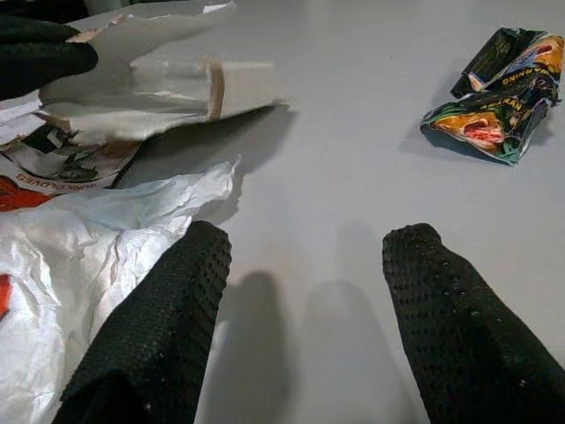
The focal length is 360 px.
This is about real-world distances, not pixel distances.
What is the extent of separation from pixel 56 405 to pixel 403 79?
24.9 centimetres

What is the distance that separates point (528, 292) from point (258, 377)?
0.263 ft

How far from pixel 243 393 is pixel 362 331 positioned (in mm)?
36

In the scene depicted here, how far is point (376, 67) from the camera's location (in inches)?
10.59

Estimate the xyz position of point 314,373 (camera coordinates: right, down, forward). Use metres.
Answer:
(0.009, 0.043, 0.092)

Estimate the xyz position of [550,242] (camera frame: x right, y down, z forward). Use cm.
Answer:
(9.0, 1.2, 11.7)

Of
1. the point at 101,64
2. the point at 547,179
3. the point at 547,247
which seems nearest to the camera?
the point at 547,247

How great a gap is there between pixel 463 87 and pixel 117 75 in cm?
18.7

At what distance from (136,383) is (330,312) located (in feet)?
0.209

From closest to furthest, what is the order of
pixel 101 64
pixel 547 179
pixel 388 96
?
1. pixel 547 179
2. pixel 101 64
3. pixel 388 96

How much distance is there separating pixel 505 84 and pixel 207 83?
154 millimetres

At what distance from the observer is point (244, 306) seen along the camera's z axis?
11.3 cm

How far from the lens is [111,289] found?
116 millimetres

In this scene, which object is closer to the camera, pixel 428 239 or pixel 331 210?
pixel 428 239

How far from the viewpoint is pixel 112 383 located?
0.173 feet

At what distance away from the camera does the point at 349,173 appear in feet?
0.529

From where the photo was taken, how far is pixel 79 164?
193 millimetres

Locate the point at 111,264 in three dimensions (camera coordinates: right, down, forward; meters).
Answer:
(-0.060, 0.021, 0.126)

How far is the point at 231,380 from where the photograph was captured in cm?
9.4

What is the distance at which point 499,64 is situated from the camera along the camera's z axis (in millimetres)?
212

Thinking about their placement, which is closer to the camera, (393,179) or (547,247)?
(547,247)

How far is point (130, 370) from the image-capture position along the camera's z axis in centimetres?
5.3

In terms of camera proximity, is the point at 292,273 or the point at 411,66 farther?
the point at 411,66
